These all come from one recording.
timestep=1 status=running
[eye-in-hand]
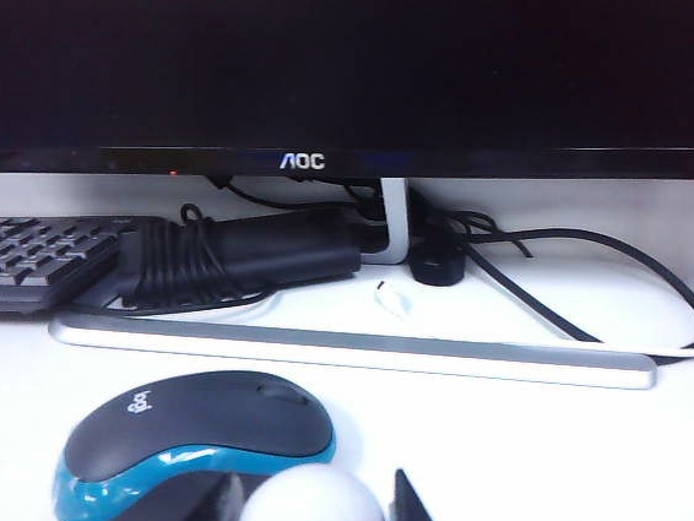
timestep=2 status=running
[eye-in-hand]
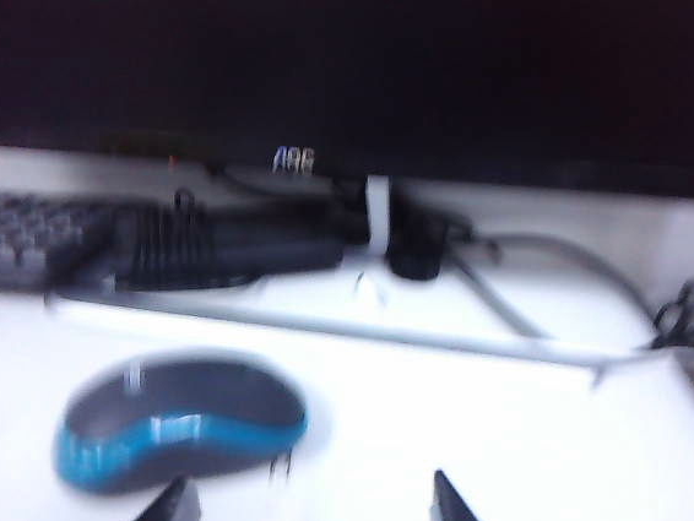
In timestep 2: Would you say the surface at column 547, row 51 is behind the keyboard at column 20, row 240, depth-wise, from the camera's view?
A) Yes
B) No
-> B)
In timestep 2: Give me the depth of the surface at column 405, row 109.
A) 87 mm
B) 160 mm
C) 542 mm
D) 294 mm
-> D)
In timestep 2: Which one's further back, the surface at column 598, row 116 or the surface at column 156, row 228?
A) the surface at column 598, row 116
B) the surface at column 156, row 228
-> B)
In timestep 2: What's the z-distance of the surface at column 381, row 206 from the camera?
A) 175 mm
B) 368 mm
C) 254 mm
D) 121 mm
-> B)
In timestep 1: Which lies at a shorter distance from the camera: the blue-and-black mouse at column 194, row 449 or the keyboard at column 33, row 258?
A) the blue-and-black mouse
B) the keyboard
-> A)
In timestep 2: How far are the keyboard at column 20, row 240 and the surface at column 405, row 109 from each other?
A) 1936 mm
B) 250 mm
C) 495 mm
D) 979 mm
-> B)
